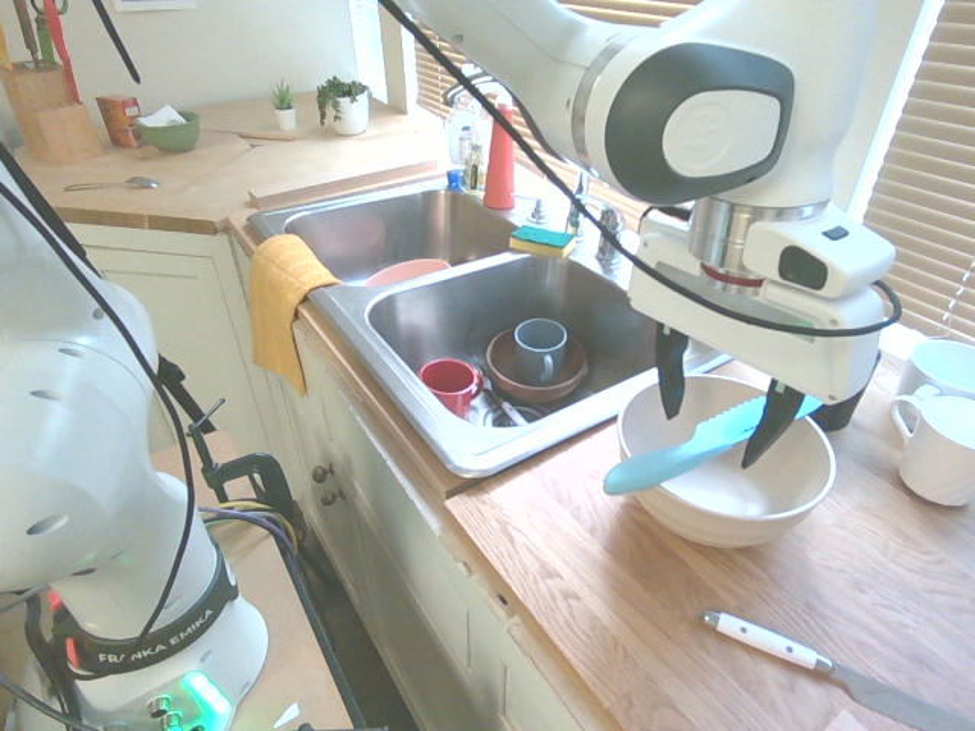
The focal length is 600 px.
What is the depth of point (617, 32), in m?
0.350
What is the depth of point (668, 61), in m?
0.304
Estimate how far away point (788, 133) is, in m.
0.334
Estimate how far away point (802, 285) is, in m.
0.380
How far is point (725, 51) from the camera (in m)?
0.307
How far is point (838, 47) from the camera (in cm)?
32.7
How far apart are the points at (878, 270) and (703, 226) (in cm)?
10.8
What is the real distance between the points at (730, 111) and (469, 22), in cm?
16.8
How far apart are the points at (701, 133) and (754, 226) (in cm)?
9.1
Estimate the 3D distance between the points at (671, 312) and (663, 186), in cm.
17.5
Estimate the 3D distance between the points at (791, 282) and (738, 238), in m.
0.044
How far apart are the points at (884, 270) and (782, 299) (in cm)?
5.9
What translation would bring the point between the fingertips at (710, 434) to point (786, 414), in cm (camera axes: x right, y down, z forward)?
3.3, -2.3, -6.8
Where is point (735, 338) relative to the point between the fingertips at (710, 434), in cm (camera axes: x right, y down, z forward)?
-1.1, -8.1, -7.7
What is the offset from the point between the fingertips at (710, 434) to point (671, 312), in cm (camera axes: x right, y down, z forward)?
-4.5, -10.4, -3.2
